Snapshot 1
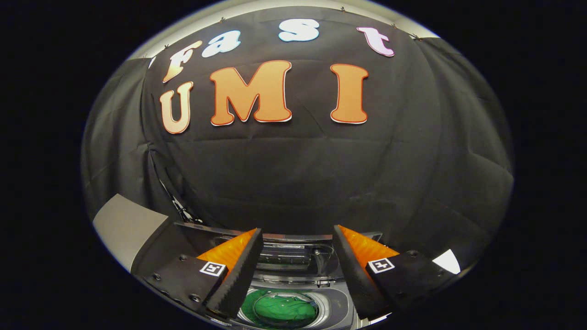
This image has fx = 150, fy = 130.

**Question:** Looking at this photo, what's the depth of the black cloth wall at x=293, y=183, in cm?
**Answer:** around 74.4 cm

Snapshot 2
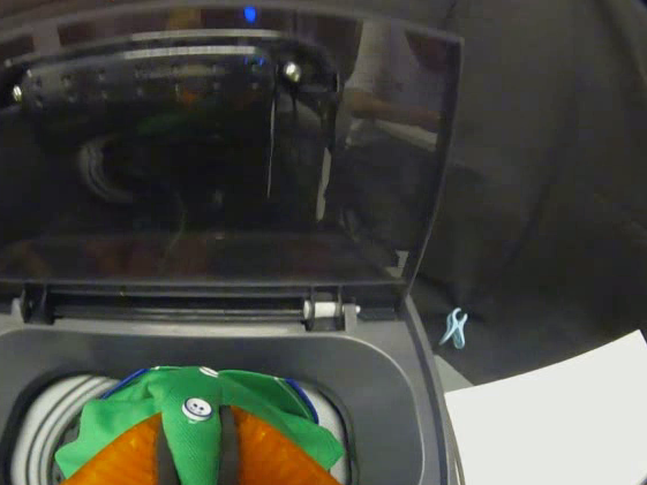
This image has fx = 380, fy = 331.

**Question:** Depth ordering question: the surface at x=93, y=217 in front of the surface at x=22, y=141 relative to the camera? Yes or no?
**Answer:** no

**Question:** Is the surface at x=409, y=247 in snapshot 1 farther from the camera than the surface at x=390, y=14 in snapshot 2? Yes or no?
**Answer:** yes

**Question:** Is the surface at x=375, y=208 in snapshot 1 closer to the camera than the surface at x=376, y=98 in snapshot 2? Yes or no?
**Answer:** no

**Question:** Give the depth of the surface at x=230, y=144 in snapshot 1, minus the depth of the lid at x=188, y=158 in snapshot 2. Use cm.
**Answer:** 45.7 cm

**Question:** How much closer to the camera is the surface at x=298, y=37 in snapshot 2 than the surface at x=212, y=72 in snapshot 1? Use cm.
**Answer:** 30.4 cm

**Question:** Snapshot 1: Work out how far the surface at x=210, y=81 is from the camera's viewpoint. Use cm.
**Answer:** around 50.8 cm

